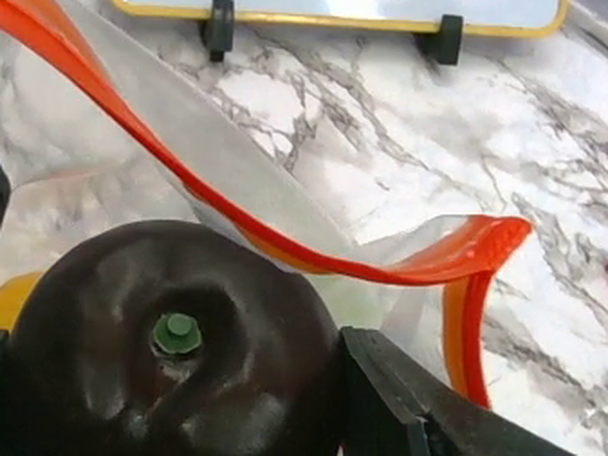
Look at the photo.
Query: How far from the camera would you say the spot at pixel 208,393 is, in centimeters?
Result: roughly 11.8 cm
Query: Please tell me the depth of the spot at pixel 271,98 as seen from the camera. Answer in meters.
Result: roughly 0.479 m
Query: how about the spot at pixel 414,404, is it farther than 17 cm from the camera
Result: nope
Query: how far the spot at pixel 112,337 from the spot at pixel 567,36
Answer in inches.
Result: roughly 21.0 in
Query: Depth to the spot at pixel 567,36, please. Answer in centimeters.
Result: roughly 58.5 cm
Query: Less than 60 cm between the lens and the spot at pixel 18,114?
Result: yep
